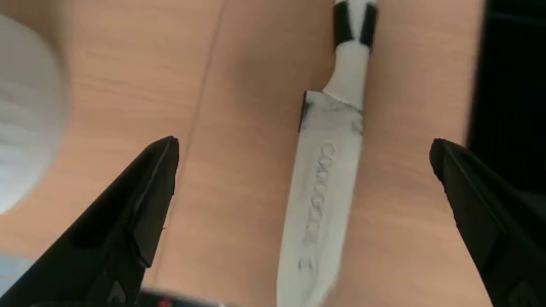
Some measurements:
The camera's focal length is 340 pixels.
<question>quick check: pixel (x=78, y=152) or pixel (x=10, y=111) closer to cam?</question>
<answer>pixel (x=10, y=111)</answer>
<question>Camera-to-pixel (x=363, y=158) range, in inches? No need to be exact.</question>
<answer>10 inches</answer>
<question>What's the range from the camera to pixel (x=0, y=134), in inches? No need to be exact.</question>
<answer>8 inches</answer>
<question>Say which is more distant from the camera: pixel (x=48, y=56) or pixel (x=327, y=257).</question>
<answer>pixel (x=48, y=56)</answer>
<question>So is pixel (x=240, y=182) further from the camera than 20 inches, would you say? (Y/N)</question>
<answer>N</answer>
